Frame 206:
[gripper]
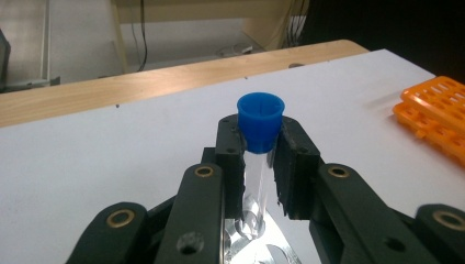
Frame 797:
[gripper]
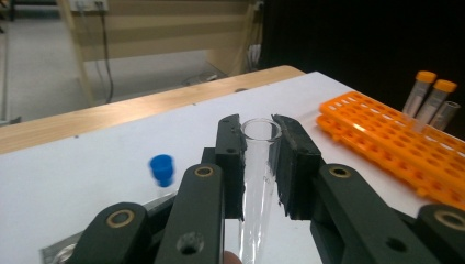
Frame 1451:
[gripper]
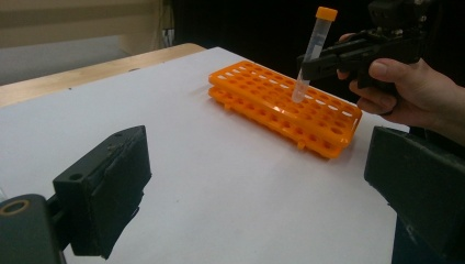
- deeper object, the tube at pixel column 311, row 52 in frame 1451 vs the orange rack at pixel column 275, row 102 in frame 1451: The orange rack.
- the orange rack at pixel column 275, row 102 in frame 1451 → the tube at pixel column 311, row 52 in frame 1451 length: 10.4 cm.
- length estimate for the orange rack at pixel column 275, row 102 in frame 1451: 23.9 cm.
